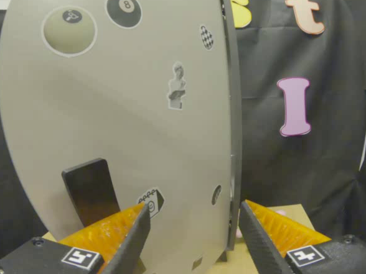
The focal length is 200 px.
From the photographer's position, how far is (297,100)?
0.813 metres

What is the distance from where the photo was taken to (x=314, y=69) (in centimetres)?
75.7

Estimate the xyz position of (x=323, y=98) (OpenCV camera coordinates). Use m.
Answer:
(0.684, -0.206, 0.779)

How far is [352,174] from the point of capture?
815 mm

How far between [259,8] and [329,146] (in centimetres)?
88.6

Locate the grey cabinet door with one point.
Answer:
[120, 106]

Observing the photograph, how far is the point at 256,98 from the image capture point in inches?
34.02

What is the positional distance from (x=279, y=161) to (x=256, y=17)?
838 millimetres

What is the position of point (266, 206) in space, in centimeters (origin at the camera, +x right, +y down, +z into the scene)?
(45.6, 44.6, 98.6)

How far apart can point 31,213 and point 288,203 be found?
151.3 centimetres

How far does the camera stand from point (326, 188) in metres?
0.883

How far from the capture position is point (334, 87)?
74.7 centimetres

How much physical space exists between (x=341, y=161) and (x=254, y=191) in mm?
535

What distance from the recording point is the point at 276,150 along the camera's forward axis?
35.31 inches

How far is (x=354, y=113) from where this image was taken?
2.434ft
